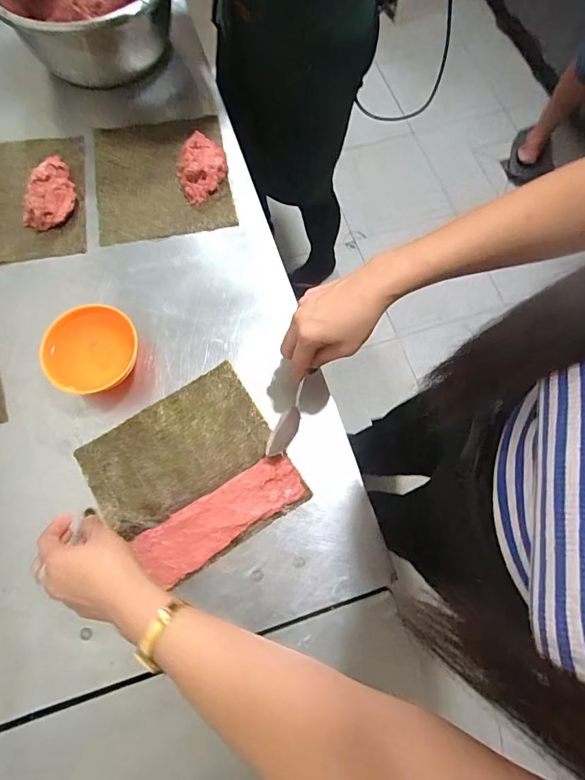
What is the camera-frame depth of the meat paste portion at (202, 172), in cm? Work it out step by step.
Edges: (198, 130), (198, 204)
Physical span across the view ~ 10.3 cm
Apparent span = 204 - 130 = 74 px
Focal length ~ 420 px
Depth = focal length * physical span / apparent span = 420 * 10.3 / 74 = 58.5 cm
